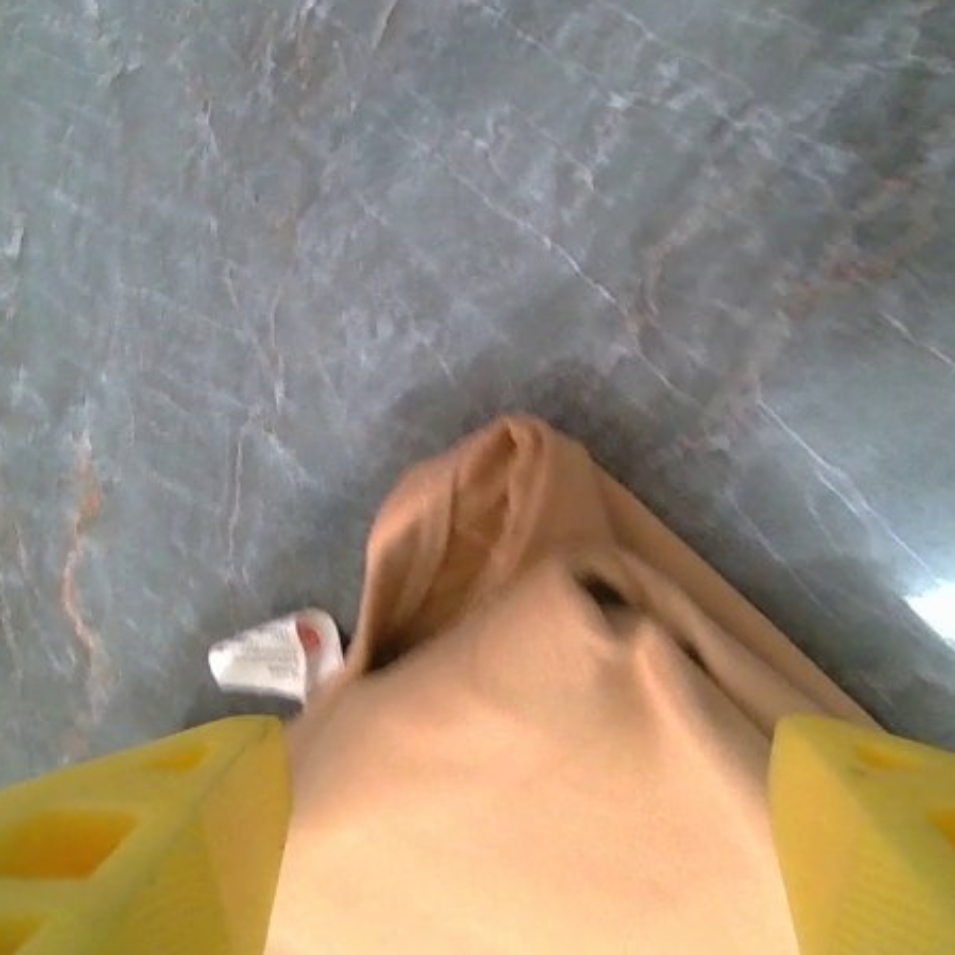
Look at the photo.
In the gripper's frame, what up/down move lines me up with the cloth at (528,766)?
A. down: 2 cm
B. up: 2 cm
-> A. down: 2 cm
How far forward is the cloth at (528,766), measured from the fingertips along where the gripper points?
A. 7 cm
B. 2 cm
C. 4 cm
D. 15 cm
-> B. 2 cm
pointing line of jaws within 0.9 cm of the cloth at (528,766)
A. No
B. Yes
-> A. No
